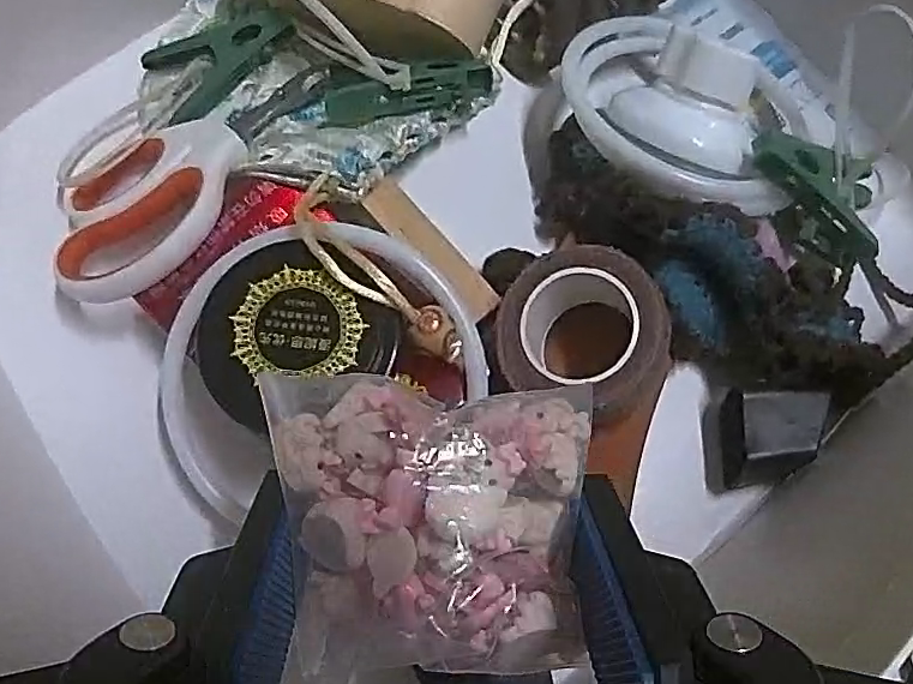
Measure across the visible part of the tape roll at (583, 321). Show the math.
Real span ~ 4.3 cm
Opposite edges: (504, 295), (668, 359)
Span in pixels = sqrt((668 - 504)**2 + (359 - 295)**2) = 176 px
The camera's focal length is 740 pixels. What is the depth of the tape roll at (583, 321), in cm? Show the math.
Depth = focal length * real span / span in pixels = 740 * 4.3 / 176 = 18.1 cm
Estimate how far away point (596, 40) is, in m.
0.221
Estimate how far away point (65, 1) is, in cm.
20.9
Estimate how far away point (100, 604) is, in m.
0.153
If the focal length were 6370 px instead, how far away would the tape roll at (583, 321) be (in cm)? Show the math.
Depth = focal length * real span / span in pixels = 6370 * 4.3 / 176 = 155.6 cm
